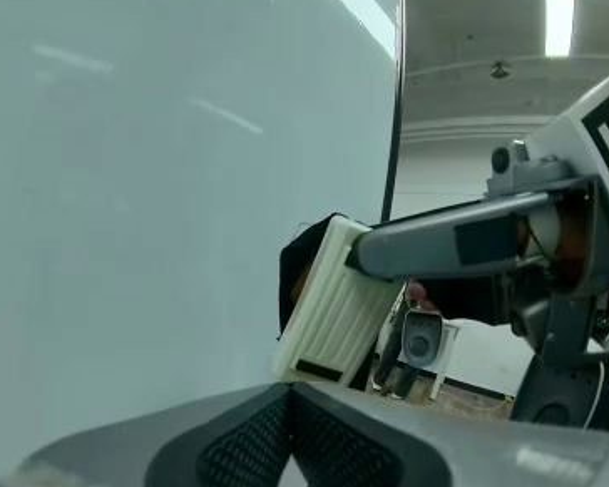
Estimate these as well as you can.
Tell me how far into the scene point 482,164 sits, measured from the camera. Roughly is fine.
Answer:
The photo places point 482,164 at a depth of 2.31 m.
does point 280,427 sit closer to the lens than point 271,138 does
Answer:
Yep
Is point 347,322 nearer than 0.06 m to the camera or not?
Answer:
Nope
Say the depth of point 86,74. Roughly is fine.
Answer:
The scene depth at point 86,74 is 0.09 m.
I want to know how far point 216,340 is from the camera. Roughly is fine.
Answer:
From where the picture was taken, point 216,340 is about 0.18 m away.
distance from camera to point 450,193? Roughly is fine.
Answer:
From where the picture was taken, point 450,193 is about 2.49 m away.
Give me the direct distance from point 450,193 to point 347,322. Roughly is fine.
Answer:
The distance of point 450,193 from point 347,322 is about 2.86 m.
Based on this photo, what's the distance between point 86,74 and point 216,340? Roughly is fine.
Answer:
Point 216,340 lies at a distance from point 86,74 of about 0.19 m.
